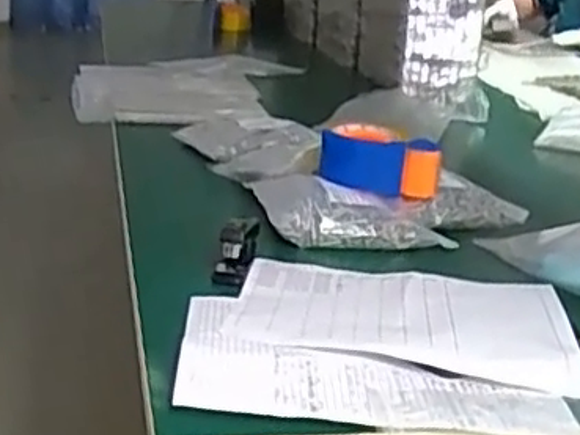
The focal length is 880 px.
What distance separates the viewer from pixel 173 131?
141.4 cm

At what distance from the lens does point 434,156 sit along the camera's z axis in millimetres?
1009

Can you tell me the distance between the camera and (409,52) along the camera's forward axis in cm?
184.0

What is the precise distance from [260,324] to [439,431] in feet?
0.62

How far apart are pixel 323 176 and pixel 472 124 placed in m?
0.73

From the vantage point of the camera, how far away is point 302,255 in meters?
0.96

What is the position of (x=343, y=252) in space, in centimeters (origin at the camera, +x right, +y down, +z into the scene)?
(5.9, 3.8, 97.4)

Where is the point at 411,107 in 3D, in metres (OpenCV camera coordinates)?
(0.237, -0.216, 1.745)

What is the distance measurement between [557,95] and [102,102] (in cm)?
105.5

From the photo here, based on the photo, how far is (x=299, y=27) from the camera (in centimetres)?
244.4

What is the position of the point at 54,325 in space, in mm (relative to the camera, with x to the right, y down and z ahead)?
(-611, 281, 2234)

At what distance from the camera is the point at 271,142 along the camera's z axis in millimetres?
1221

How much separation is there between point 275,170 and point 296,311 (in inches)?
12.70

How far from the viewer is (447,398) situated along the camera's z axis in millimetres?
662

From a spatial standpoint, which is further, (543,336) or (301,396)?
(543,336)

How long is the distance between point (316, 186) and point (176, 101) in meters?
0.59

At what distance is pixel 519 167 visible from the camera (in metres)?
1.57

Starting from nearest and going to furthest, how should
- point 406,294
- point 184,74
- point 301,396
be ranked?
point 301,396, point 406,294, point 184,74

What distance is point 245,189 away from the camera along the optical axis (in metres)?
1.12

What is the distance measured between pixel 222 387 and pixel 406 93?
1290mm

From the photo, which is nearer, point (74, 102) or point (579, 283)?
point (579, 283)

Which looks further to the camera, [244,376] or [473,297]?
[473,297]

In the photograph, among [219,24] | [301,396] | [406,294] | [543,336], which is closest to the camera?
[301,396]
